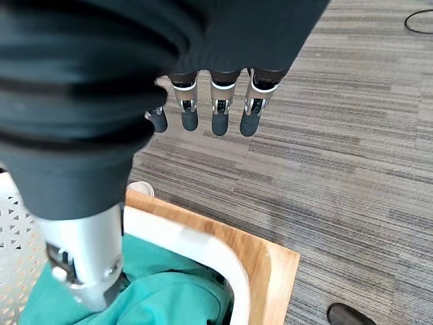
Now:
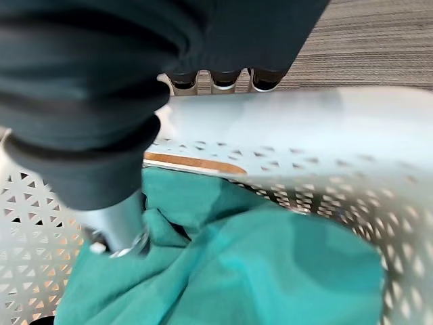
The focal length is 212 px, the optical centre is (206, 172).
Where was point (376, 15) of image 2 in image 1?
[322, 69]
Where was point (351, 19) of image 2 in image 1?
[302, 70]
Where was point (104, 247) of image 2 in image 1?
on the gripper
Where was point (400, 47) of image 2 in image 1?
[338, 100]
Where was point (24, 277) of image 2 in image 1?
out of view
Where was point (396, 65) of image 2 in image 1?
[333, 115]
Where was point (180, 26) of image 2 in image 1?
on the gripper
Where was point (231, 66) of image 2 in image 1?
on the gripper
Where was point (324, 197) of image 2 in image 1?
hidden
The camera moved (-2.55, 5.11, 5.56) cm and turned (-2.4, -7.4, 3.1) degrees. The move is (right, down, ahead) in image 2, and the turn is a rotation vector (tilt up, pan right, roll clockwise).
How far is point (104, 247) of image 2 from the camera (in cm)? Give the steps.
Match in image 1: it moves with the camera, so can't triangulate
Estimated depth ≈ 6.6 cm
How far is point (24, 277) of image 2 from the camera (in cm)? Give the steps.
Match in image 1: out of view, so can't triangulate
Estimated depth ≈ 16.1 cm
